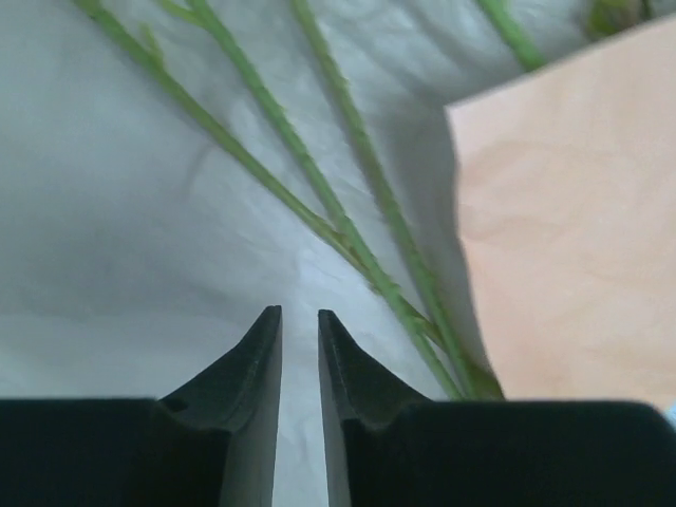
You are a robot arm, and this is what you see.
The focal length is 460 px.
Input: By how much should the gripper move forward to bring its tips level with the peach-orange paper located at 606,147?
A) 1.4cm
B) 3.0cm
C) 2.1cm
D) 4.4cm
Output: D
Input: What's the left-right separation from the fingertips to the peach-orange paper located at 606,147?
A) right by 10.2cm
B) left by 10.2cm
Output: A
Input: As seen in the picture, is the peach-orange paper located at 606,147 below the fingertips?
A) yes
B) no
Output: B
